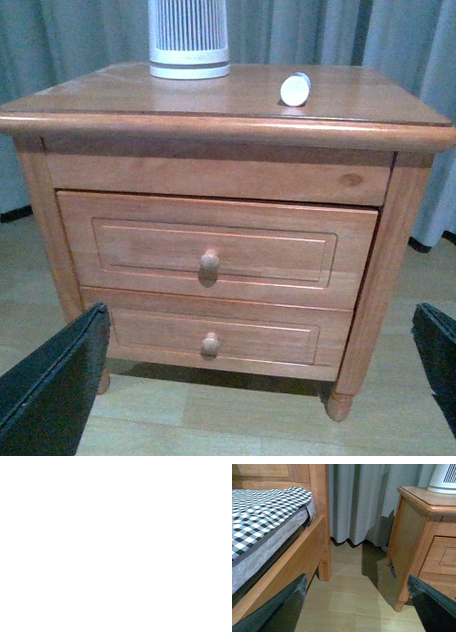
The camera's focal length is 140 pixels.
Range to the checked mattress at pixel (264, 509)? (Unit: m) 0.300 m
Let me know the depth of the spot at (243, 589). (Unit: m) 0.218 m
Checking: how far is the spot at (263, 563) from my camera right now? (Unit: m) 0.250 m
